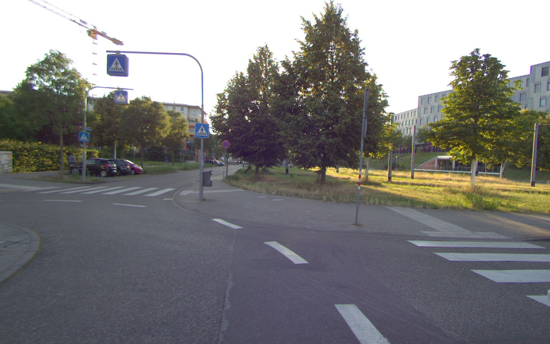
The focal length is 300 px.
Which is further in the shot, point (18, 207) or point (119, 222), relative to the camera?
point (18, 207)

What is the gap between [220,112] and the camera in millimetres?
24776

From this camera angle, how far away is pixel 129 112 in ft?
103

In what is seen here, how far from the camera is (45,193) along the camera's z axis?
1267cm

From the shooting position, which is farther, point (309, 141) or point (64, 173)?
point (64, 173)

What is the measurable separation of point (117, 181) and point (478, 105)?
22.7 meters

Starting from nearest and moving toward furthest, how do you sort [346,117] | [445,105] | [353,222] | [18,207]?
[353,222] < [18,207] < [346,117] < [445,105]

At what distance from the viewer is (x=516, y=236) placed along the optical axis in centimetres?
708

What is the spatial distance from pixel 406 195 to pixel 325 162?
466 cm

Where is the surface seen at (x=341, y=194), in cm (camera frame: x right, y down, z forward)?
(298, 98, 1338)

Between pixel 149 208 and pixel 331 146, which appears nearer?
pixel 149 208

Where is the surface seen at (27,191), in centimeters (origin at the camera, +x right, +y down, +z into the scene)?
(-1108, 83, 1330)

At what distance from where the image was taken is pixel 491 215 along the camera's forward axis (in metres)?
9.44

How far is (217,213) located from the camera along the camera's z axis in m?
9.04

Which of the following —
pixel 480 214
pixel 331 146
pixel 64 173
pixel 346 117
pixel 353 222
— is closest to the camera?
pixel 353 222

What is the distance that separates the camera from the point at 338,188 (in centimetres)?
1631

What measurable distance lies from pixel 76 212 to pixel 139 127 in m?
24.8

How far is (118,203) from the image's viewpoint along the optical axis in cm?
1054

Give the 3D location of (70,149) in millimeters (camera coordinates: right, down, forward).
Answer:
(-19942, -2118, 28995)

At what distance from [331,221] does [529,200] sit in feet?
34.1

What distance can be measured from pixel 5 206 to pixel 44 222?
3760 millimetres

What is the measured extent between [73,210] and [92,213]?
34.6 inches

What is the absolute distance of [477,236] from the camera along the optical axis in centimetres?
692
